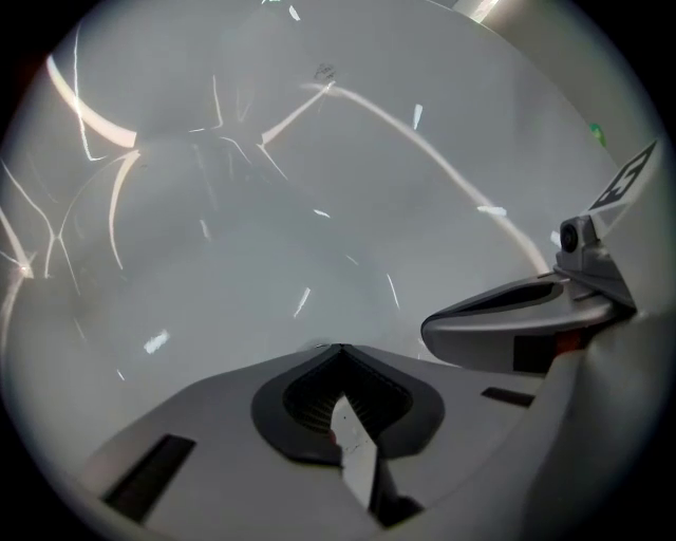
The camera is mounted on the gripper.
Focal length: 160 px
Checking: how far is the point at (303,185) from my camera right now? The depth is 23.5 cm.
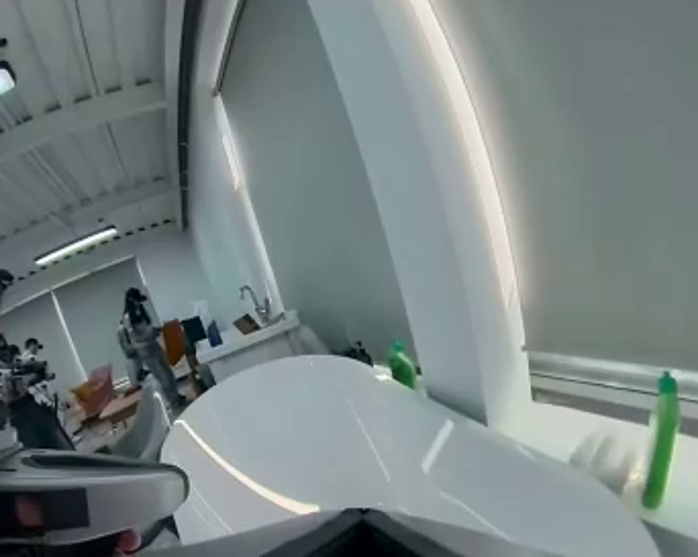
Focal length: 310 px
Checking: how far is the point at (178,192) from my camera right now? The depth is 358.7 cm.
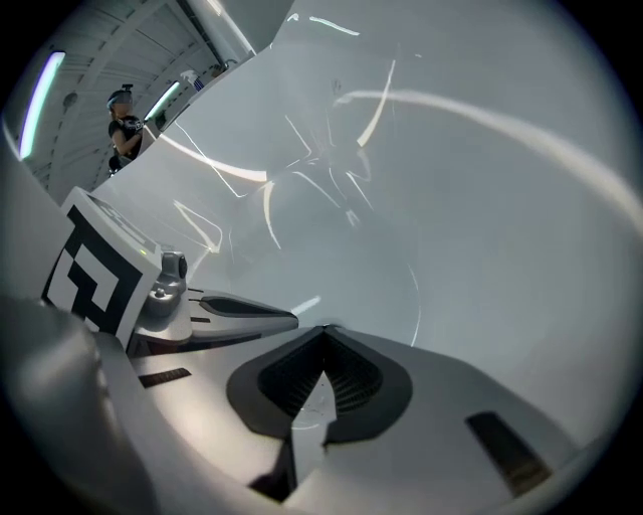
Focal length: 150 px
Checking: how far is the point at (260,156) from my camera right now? The depth is 57.2 cm.
